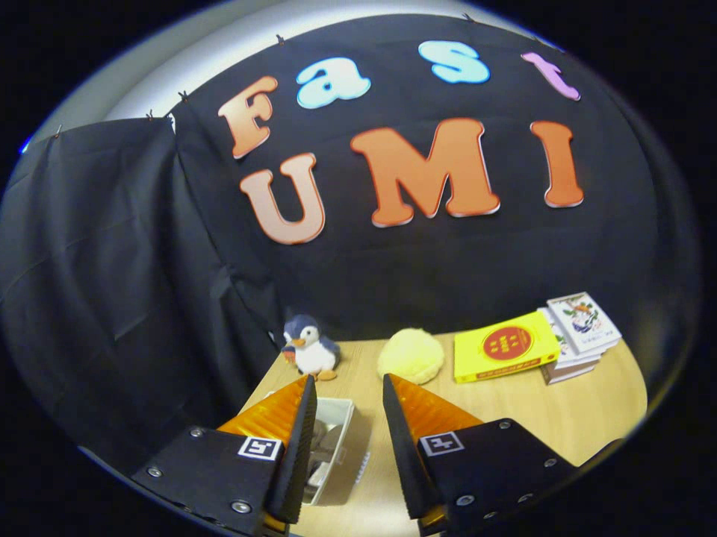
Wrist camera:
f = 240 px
- Depth reading at the spot at (519, 331)? [meters] Round it.
- The camera is 0.53 meters from the spot at (519, 331).
- Depth reading at the spot at (481, 249)? [meters] Round it.
- The camera is 0.66 meters from the spot at (481, 249).
- Depth reading at the spot at (306, 162)? [meters] Round it.
- The camera is 0.69 meters from the spot at (306, 162).
- Depth reading at the spot at (378, 274)? [meters] Round it.
- The camera is 0.80 meters from the spot at (378, 274).
- Depth reading at the spot at (259, 230)? [meters] Round it.
- The camera is 0.89 meters from the spot at (259, 230).
- Depth reading at the spot at (513, 177)? [meters] Round it.
- The camera is 0.54 meters from the spot at (513, 177).
